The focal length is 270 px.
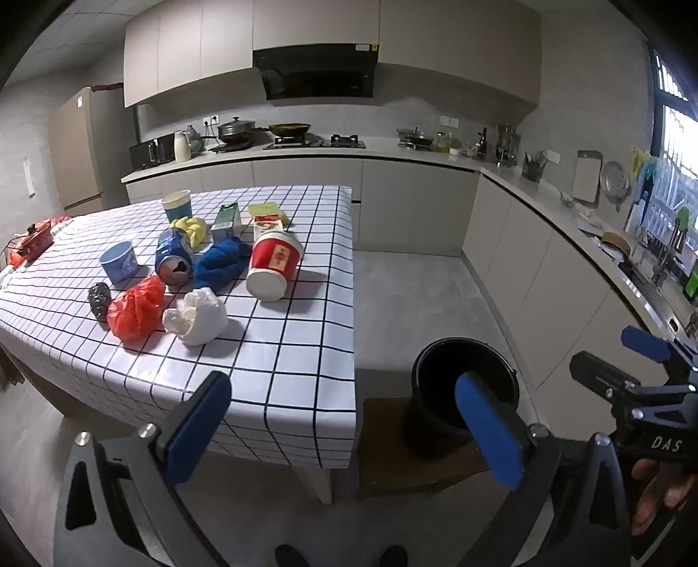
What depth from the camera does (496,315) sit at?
4.931 ft

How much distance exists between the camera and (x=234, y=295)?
1.147ft

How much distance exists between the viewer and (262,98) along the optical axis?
1.699 meters

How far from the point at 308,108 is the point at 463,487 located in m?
2.631

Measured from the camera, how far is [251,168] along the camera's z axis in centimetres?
163.3

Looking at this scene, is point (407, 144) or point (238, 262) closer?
point (238, 262)

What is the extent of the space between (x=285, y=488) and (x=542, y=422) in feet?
3.978

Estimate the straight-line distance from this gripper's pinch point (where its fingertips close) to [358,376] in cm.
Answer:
115.5

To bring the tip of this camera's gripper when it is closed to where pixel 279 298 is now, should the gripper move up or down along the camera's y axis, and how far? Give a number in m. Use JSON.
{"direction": "up", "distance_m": 0.035}

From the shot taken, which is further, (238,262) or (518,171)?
(518,171)

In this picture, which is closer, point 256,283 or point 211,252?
point 256,283

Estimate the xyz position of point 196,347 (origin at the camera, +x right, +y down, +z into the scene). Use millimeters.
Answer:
(-166, 58, 276)

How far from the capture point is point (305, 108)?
1778 mm

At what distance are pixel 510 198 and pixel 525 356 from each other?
901 mm

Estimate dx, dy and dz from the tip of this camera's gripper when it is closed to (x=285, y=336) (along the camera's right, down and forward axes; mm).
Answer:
(-61, 9, 166)

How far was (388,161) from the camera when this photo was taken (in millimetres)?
1592

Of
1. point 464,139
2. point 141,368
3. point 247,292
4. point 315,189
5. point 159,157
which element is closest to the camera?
point 141,368

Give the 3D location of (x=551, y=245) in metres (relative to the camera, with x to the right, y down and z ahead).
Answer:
(0.994, -0.249, 0.947)

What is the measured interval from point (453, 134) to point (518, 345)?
70.58 inches

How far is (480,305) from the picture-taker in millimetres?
1626

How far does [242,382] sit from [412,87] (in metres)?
2.355

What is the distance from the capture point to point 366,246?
2055mm

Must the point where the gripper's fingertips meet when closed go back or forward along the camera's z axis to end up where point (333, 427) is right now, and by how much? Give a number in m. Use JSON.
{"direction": "forward", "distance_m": 0.091}

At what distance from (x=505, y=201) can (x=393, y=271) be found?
36.70 inches

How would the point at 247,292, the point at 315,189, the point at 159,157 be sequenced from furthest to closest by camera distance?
the point at 159,157 → the point at 315,189 → the point at 247,292

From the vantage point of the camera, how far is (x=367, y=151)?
1.566m

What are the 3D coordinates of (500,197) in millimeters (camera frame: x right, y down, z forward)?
(997, -630, 1362)
